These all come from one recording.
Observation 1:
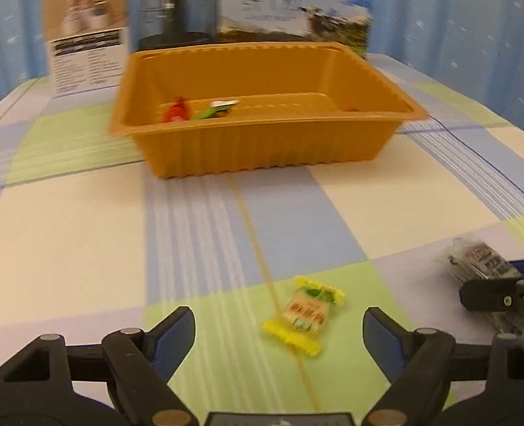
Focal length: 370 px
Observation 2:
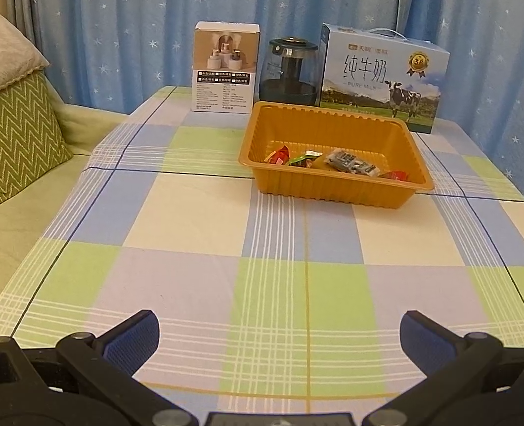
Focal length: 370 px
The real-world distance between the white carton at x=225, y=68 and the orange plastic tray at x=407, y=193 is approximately forty-six centimetres.
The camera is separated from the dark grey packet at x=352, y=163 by fifty-eight centimetres.
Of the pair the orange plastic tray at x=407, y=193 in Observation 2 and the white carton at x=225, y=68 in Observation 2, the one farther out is the white carton.
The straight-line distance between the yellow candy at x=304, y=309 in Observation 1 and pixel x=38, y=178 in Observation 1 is twenty-eight centimetres.
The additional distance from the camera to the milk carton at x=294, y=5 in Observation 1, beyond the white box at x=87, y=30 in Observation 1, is seven centimetres.
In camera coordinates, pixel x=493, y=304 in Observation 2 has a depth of thirty-eight centimetres.
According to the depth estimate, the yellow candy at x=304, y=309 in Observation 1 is twenty centimetres from the camera.
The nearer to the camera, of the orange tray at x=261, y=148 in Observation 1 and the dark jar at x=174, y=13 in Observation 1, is the orange tray.
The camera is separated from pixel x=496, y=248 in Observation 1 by twenty-five centimetres.
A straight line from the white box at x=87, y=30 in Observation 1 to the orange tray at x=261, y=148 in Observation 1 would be thirty-eight centimetres long.
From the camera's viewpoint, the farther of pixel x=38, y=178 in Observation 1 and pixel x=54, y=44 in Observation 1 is pixel x=54, y=44 in Observation 1.
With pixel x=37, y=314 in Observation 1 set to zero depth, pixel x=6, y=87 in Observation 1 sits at sixty-seven centimetres.
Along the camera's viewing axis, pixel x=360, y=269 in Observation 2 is forty-three centimetres out.
